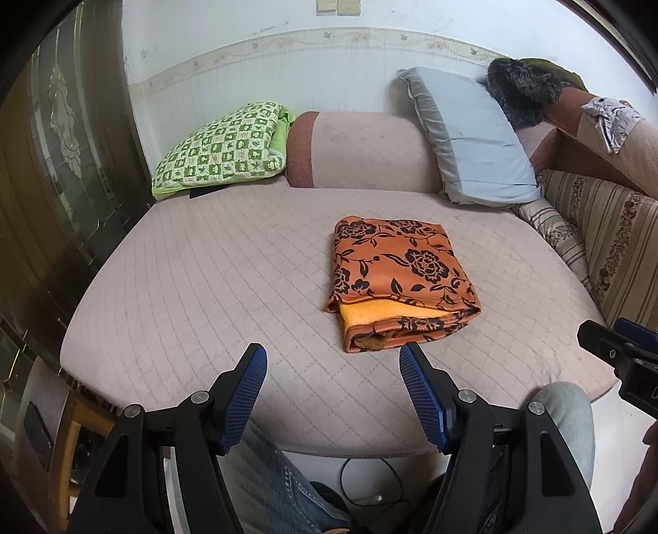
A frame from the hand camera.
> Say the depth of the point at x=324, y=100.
32.9 in
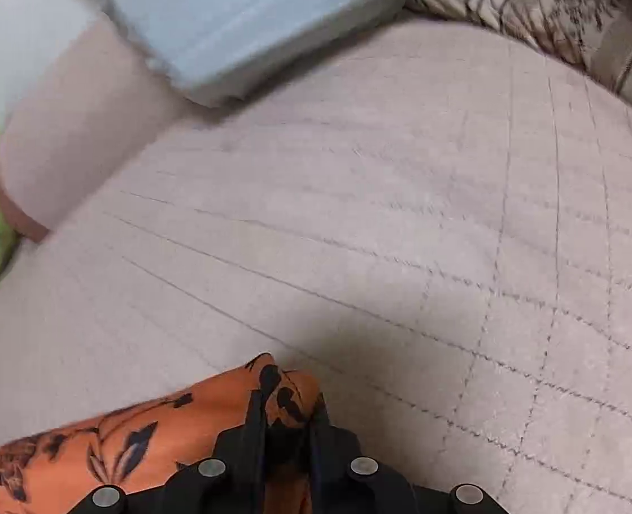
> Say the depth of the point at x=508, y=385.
5.1 in
